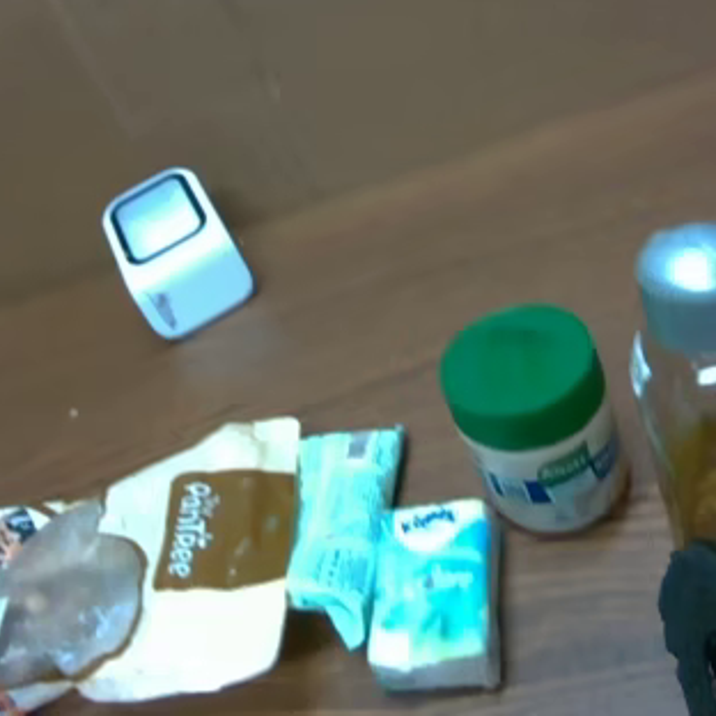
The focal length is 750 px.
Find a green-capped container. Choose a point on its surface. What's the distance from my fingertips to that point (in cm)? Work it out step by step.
Where the fingertips would meet: at (308, 573), depth ≈ 9.5 cm
Green-capped container: at (524, 382), depth ≈ 29.9 cm
Forward = object depth − fingertip depth = 29.9 − 9.5 = 20.4 cm
Right of the fingertips ≈ 8.6 cm
Down from the fingertips ≈ -0.2 cm
Total distance = √(forward² + right² + down²) = √(20.4² + 8.6² + (-0.2)²) = 22.1 cm
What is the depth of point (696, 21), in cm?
56.9
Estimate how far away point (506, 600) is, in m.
0.320
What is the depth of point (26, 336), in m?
0.734
